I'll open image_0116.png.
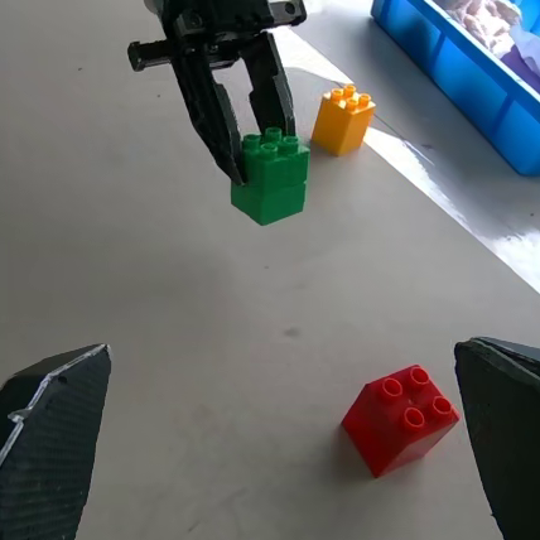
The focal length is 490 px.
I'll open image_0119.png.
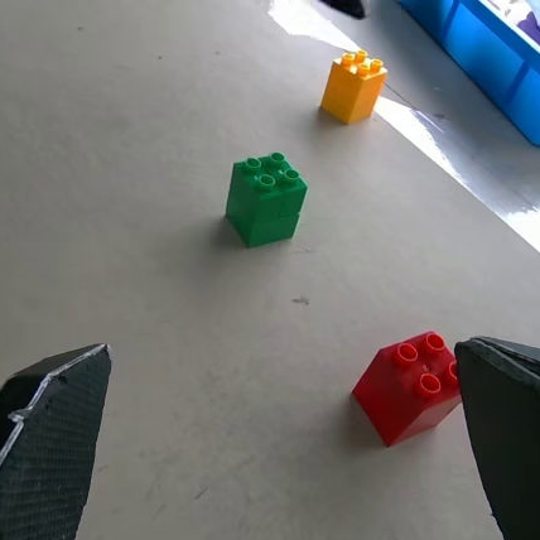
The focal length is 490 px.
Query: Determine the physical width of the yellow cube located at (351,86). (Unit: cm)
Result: Approximately 4.1 cm.
